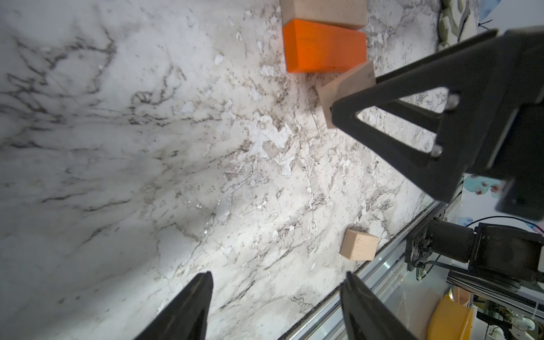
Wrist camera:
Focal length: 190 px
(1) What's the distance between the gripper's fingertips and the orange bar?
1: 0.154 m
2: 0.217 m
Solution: 1
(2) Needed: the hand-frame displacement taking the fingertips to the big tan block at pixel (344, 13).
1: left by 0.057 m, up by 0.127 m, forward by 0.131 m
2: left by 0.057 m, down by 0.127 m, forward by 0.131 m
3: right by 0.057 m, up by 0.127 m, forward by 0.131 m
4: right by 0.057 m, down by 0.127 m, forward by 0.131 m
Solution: 3
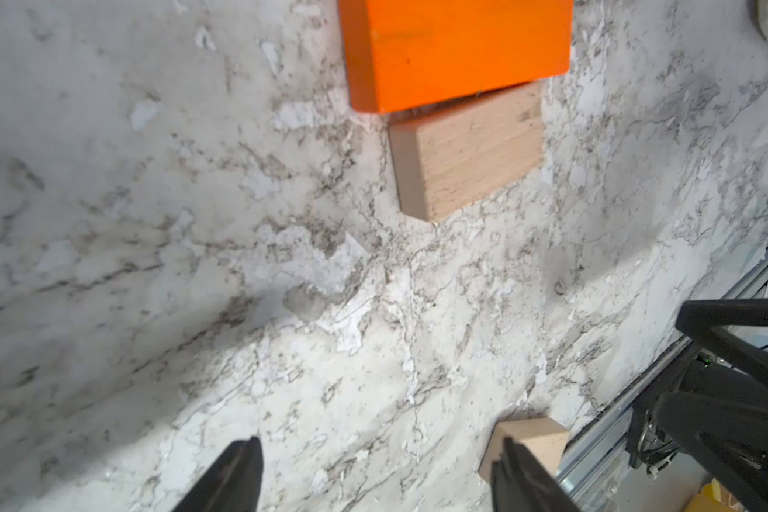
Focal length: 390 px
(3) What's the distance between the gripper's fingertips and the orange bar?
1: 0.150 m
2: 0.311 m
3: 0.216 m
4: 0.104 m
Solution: 4
